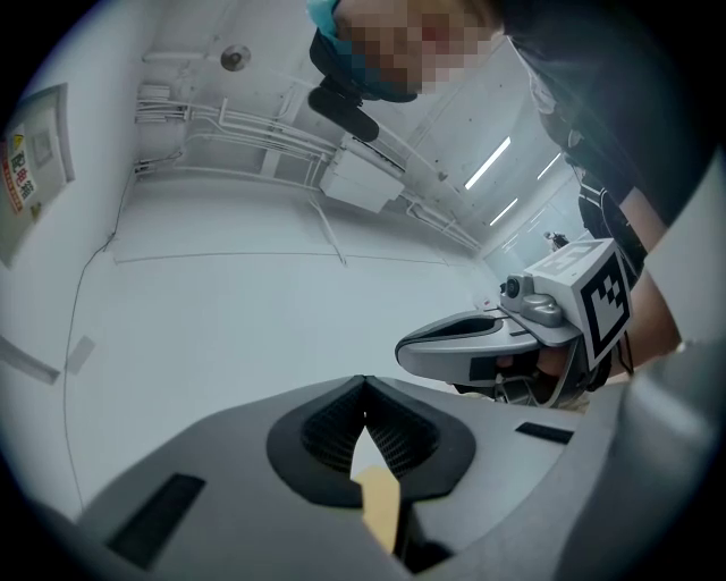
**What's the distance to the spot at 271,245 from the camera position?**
114.8 centimeters.

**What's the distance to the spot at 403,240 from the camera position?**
255.3 centimeters.

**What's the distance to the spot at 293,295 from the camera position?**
101.9 centimeters.

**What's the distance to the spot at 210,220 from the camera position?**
95.0 centimeters.

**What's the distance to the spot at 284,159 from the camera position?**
145.2 centimeters.

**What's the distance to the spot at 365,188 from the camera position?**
181.6 centimeters.

